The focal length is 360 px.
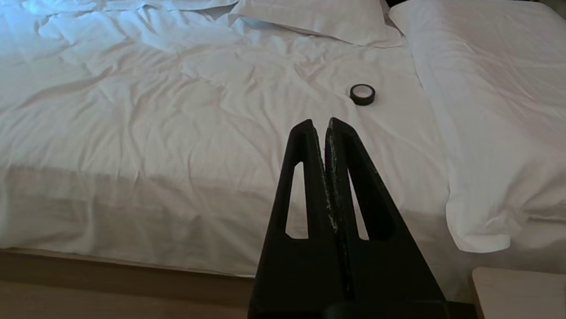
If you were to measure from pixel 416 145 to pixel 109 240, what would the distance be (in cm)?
62.4

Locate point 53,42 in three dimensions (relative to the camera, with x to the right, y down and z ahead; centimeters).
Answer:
(-60.7, -31.1, 96.7)

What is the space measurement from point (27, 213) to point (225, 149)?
40.2cm

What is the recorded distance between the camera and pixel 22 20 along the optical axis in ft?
3.487

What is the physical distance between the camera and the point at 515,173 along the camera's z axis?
540mm

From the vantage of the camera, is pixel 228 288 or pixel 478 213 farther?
pixel 228 288

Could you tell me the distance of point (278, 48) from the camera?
3.164 feet

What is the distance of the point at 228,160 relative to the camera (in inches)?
25.55

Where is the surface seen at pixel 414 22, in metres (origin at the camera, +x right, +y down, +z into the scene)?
(0.371, -0.387, 0.997)

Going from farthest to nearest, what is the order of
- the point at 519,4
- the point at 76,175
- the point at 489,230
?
the point at 519,4 > the point at 76,175 > the point at 489,230

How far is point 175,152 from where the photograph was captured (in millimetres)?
661

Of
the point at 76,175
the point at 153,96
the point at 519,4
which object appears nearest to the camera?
the point at 76,175

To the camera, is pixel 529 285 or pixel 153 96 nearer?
pixel 529 285

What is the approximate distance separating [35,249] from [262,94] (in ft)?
1.858

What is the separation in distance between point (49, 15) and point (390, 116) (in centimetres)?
105.1

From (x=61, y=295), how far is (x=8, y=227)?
448 millimetres

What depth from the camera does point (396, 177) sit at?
627 mm

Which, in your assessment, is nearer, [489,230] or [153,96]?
[489,230]

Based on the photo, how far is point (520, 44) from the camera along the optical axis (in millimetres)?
825

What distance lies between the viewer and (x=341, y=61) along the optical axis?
3.058 ft

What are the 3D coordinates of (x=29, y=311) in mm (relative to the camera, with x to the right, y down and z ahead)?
(-703, 422, 1050)

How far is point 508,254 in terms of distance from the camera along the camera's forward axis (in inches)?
23.71

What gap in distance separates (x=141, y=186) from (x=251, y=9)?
1.982 ft
